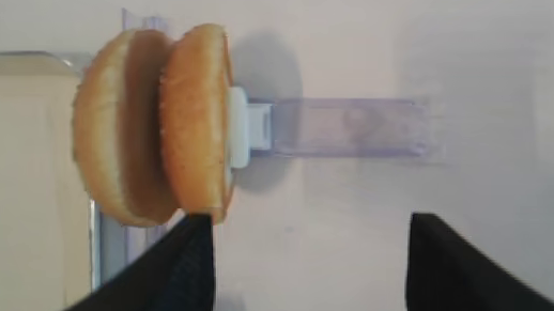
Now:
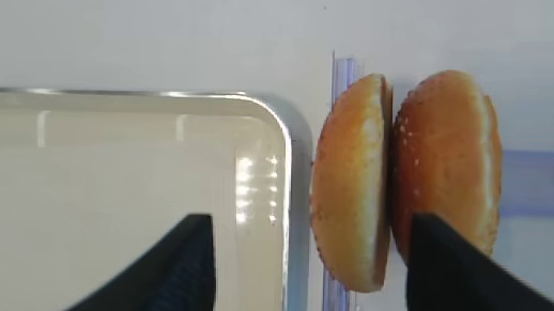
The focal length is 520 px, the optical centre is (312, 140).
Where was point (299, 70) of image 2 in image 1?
[111, 28]
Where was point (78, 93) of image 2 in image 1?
out of view
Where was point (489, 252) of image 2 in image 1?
[223, 181]
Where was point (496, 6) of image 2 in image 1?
out of view
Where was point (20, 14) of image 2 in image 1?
out of view
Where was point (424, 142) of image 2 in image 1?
[167, 87]
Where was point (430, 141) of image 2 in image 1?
[170, 86]
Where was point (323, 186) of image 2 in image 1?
[73, 130]
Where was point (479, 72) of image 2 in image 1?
[275, 27]
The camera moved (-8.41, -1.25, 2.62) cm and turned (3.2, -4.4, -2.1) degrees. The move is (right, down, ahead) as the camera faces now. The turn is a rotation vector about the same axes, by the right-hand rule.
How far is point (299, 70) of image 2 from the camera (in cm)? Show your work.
Match in image 1: (111, 28)
Lens distortion: small
With the camera's turn undone = (111, 28) rotated by (-3.2, 4.4, 2.1) degrees = (161, 54)
Parallax in x = 161 - 299 = -138 px
Pixels from centre = 161 - 312 = -151 px
Depth = (focal length * move right - pixels from centre * move ahead) / parallax = (520 * (-8.41) - (-151) * 2.62) / (-138) = (-4373.2 - (-395.62)) / (-138) = -3977.58 / (-138) = 28.8 cm
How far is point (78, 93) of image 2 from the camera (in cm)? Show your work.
Match in image 1: out of view, so can't triangulate
Estimated depth ~ 29.7 cm
